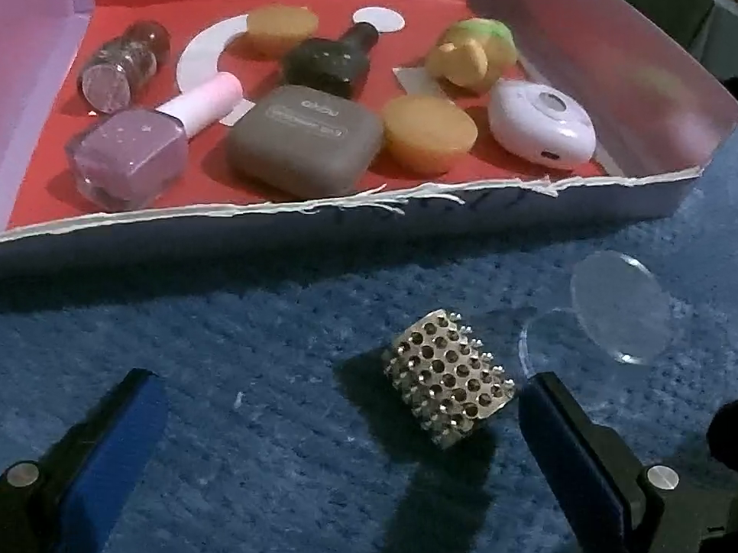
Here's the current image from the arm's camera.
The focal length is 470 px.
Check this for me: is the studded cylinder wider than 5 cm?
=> no
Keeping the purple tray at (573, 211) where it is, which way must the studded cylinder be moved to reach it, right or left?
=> right
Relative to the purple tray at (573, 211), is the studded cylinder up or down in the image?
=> down
